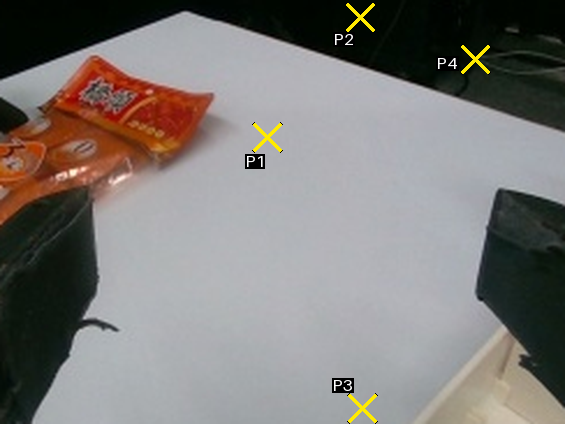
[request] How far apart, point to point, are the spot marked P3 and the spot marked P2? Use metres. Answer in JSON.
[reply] {"result_m": 1.49}
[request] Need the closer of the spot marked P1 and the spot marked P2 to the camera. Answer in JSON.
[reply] {"result": "spot marked P1"}
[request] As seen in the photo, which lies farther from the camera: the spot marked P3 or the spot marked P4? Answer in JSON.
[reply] {"result": "spot marked P4"}
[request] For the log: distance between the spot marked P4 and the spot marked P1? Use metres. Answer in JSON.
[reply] {"result_m": 1.66}
